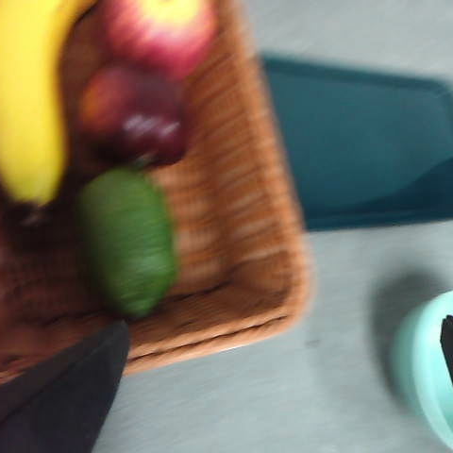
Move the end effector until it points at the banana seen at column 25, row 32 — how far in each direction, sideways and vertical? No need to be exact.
left: 151 mm, up: 89 mm
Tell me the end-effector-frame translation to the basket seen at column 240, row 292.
left: 32 mm, down: 68 mm, forward: 144 mm
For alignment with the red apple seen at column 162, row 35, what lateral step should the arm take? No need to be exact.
left: 77 mm
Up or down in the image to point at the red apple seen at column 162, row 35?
up
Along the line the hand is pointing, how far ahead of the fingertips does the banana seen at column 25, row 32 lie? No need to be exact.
165 mm
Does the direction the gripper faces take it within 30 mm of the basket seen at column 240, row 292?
nope
